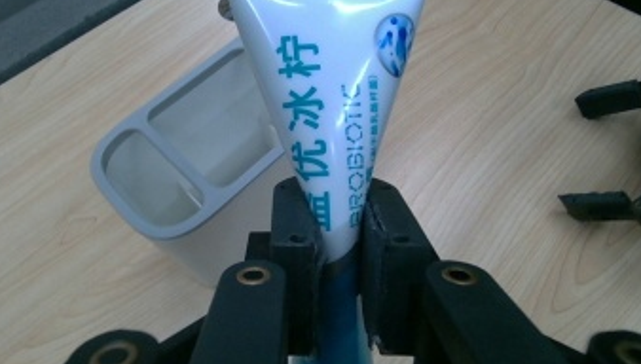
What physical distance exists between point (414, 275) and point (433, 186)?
0.253 metres

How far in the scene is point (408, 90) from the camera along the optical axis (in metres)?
0.366

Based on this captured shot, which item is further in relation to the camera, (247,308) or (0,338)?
(0,338)

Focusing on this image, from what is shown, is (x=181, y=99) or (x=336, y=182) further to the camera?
(x=181, y=99)

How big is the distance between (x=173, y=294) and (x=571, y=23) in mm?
426

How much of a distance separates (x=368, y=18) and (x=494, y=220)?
26.8cm

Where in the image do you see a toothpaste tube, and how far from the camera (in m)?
[319, 82], 0.077 m

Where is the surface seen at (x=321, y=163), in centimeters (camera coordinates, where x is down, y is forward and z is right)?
(-0.4, 8.3, 0.0)

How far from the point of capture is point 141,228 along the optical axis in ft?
0.601

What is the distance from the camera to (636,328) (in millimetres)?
275

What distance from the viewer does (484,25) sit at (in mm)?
404

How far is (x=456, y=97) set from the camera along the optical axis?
36.3cm

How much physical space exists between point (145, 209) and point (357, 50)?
196 millimetres

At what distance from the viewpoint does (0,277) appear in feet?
0.933

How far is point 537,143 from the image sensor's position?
34.2cm

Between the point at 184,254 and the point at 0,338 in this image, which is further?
the point at 0,338

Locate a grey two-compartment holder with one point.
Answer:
[173,163]

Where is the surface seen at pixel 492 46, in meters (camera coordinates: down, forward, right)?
(-0.125, 0.391, 0.157)

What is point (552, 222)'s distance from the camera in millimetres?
309
